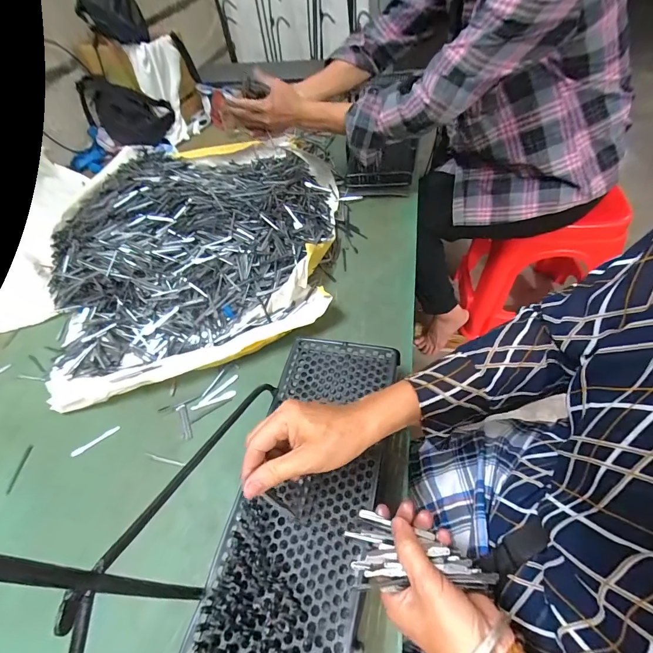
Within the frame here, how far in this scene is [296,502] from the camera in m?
0.364

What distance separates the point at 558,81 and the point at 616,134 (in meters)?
0.190

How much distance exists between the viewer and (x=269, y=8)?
5.581ft

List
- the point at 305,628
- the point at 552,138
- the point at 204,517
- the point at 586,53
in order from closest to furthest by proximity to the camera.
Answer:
the point at 305,628 < the point at 204,517 < the point at 586,53 < the point at 552,138

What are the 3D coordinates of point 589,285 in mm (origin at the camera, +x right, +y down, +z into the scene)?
(226, -36, 296)

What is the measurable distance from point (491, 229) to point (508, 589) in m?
0.761

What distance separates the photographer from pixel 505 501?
0.370 m

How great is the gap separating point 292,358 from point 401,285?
27.5 cm

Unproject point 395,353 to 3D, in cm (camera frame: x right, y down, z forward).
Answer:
(9.2, 3.6, 46.0)

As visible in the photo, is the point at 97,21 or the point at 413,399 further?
the point at 97,21

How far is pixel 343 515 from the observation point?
35.2 centimetres

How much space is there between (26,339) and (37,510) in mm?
355

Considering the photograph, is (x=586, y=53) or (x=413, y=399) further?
(x=586, y=53)

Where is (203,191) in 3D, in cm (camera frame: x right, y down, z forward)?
(-27.2, -29.9, 76.3)

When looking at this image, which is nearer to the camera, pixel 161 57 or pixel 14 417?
pixel 14 417

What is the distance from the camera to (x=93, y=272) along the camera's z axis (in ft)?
2.177

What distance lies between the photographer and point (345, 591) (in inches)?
12.25

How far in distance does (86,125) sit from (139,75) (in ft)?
0.876

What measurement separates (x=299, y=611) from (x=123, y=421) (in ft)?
1.236

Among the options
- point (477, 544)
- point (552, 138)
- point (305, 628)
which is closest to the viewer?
point (305, 628)

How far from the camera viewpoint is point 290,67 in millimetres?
1386

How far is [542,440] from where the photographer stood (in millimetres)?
398

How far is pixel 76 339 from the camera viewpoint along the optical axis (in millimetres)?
629
